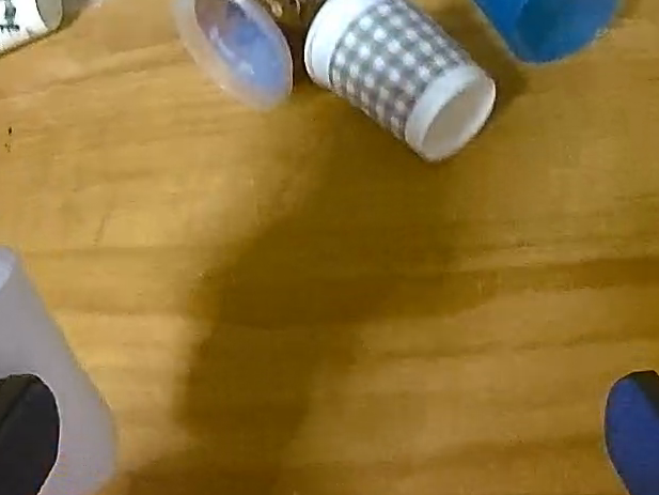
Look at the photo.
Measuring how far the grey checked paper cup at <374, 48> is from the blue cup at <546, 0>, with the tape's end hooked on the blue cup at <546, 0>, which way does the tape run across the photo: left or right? Left.
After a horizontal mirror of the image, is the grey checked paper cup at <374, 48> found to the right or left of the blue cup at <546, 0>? Right.
